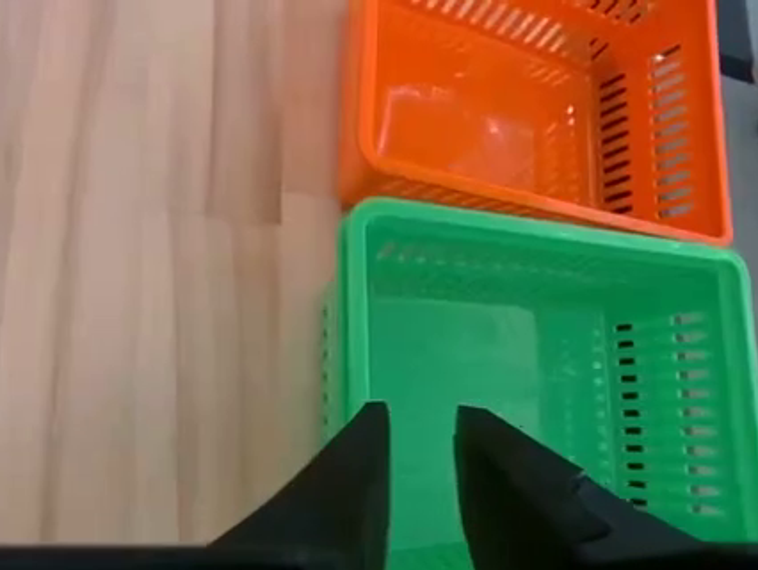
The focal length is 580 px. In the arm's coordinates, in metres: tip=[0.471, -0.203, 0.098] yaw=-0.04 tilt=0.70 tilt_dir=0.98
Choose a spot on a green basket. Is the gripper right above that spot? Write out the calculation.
Green basket: at (568, 326)
Where the gripper would land: (285, 437)
Gap right in the image ≈ 0.121 m
Gap up in the image ≈ 0.049 m
Image right, in the arm's axes = (cos(yaw), sin(yaw)) = (cos(-0.04), sin(-0.04)) = (0.999, -0.040)
Image up, in the arm's axes = (-sin(yaw), cos(yaw)) = (0.040, 0.999)
Move = gap right × image right + gap up × image up = 0.121 × (0.999, -0.040) + 0.049 × (0.040, 0.999) = (0.123, 0.044) m
Goal = tip + move = (0.471, -0.203) + (0.123, 0.044) = (0.594, -0.159) m
Length of the move = √(0.123² + 0.044²) = 0.131 m
Lined up (within 0.02 m)? 0.131 ≥ 0.02, so no
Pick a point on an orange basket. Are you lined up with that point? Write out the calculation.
Orange basket: at (532, 105)
Where the gripper would land: (285, 437)
Gap right in the image ≈ 0.108 m
Gap up in the image ≈ 0.150 m
Image right, in the arm's axes = (cos(yaw), sin(yaw)) = (cos(-0.04), sin(-0.04)) = (0.999, -0.040)
Image up, in the arm's axes = (-sin(yaw), cos(yaw)) = (0.040, 0.999)
Move = gap right × image right + gap up × image up = 0.108 × (0.999, -0.040) + 0.150 × (0.040, 0.999) = (0.114, 0.146) m
Goal = tip + move = (0.471, -0.203) + (0.114, 0.146) = (0.585, -0.057) m
Length of the move = √(0.114² + 0.146²) = 0.185 m
Lined up (within 0.02 m)? 0.185 ≥ 0.02, so no
